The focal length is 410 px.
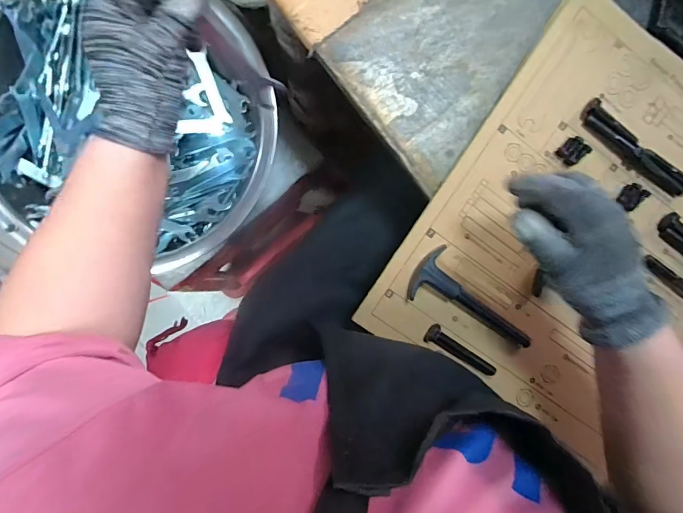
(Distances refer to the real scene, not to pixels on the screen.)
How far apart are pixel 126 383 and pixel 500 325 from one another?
31.2 centimetres

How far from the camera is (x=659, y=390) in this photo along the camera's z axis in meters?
0.276

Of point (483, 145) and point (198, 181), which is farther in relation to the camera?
point (198, 181)

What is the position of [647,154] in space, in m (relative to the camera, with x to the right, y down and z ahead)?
(0.294, -0.098, 0.379)

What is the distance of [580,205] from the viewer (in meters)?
0.263

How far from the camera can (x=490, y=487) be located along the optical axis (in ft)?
0.772

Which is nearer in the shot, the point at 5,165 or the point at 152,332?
the point at 5,165

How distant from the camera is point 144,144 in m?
0.294

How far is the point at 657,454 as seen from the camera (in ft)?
0.921

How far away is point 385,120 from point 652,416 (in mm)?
320

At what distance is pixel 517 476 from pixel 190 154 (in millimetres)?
509

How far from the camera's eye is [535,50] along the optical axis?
374 millimetres

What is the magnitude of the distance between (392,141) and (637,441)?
31.4 centimetres

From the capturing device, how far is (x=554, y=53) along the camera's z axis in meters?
0.373

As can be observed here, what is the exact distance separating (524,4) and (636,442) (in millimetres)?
387

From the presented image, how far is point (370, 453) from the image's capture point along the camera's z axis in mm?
211

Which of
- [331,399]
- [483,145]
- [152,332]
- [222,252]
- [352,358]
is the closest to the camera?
[331,399]

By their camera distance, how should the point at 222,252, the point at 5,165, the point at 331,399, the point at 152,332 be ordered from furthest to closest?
the point at 152,332, the point at 222,252, the point at 5,165, the point at 331,399

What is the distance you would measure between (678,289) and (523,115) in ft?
0.772

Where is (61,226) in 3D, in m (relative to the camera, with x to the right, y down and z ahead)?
(-0.186, -0.020, 0.289)

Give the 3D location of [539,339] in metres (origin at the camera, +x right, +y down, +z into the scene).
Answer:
(0.196, 0.083, 0.394)

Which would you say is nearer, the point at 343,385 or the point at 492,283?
the point at 343,385

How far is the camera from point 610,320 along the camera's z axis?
264 mm
